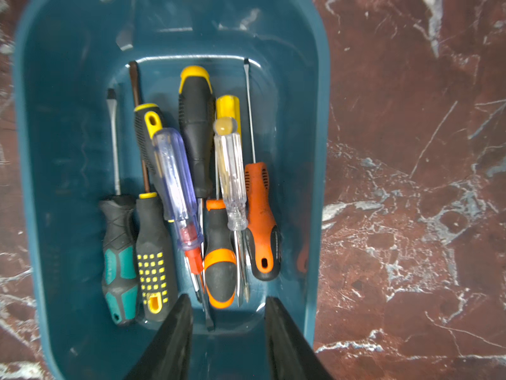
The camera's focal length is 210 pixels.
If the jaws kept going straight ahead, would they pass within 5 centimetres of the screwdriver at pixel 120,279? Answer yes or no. no
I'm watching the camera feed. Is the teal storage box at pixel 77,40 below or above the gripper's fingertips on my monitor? above
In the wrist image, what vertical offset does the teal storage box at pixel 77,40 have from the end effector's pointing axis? up by 10.5 centimetres
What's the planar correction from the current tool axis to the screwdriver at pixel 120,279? left by 8.3 centimetres and down by 4.4 centimetres
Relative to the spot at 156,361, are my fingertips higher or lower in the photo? higher
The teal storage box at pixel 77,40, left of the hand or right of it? left
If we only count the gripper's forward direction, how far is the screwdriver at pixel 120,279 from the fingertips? 5.4 centimetres
